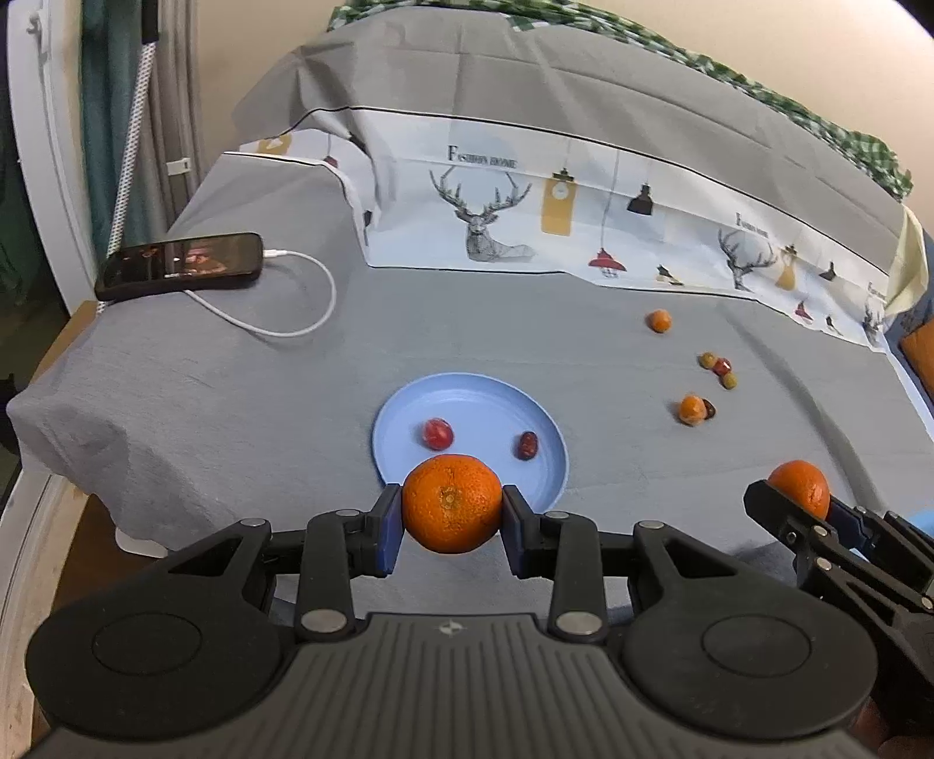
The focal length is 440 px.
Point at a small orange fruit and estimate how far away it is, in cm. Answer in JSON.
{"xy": [452, 496], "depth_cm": 12.9}
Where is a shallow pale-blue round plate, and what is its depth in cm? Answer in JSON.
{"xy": [488, 412], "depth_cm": 48.1}
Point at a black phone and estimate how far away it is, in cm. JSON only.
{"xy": [222, 259], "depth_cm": 33.2}
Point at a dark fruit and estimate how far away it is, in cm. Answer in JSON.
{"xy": [436, 433], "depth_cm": 42.7}
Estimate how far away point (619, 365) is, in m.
0.58
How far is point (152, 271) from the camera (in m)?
0.30
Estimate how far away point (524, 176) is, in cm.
71.9
